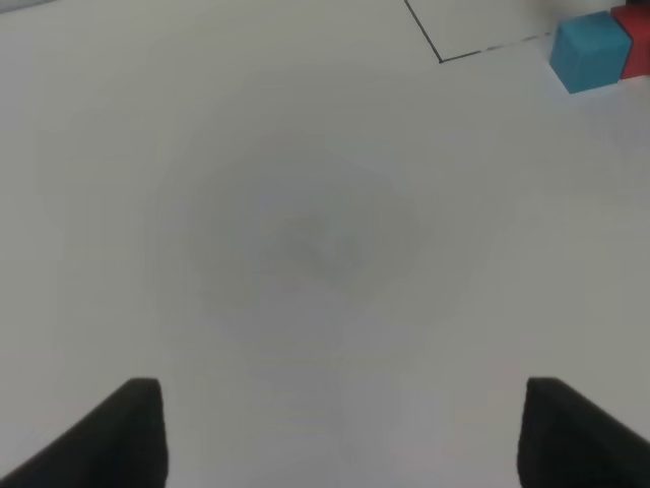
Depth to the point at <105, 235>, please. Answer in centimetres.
approx. 40 cm
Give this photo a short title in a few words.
Colored blocks on a pale surface
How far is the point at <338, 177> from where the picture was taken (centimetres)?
approx. 41 cm
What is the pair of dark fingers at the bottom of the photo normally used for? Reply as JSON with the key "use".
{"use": "gripping and picking up objects"}
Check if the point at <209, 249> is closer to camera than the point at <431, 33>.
yes
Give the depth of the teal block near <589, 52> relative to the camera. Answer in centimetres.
approx. 42 cm
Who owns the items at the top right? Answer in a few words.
Can't tell from the photo.
